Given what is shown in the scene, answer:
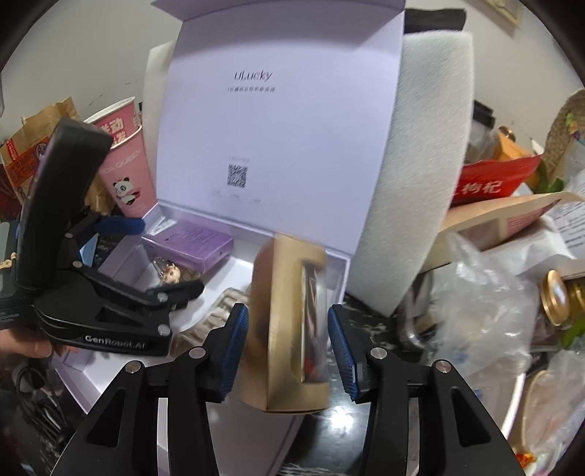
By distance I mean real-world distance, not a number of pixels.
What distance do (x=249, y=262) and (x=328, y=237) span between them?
3.96 inches

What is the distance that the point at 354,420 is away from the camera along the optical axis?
148 millimetres

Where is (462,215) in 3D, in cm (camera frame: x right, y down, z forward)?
(13.7, -2.7, 13.8)

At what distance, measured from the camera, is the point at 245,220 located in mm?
201

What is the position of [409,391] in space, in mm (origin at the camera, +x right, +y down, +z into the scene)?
(45, 53, 63)

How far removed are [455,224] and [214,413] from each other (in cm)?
24.7

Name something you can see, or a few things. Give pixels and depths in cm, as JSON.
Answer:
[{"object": "slim gold cardboard box", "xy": [289, 322], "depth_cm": 10.4}]

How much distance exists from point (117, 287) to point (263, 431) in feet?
0.510

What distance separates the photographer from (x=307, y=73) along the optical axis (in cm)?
13.1

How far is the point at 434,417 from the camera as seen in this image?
0.148ft

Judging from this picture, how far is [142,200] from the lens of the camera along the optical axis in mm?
266

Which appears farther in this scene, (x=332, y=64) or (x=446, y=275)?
(x=446, y=275)

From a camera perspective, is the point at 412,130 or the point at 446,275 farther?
the point at 446,275

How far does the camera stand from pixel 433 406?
1.93 inches

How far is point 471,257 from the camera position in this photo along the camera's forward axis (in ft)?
0.304

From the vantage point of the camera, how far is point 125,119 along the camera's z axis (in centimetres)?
17.9

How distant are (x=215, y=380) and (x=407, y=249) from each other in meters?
0.149

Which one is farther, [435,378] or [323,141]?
[323,141]
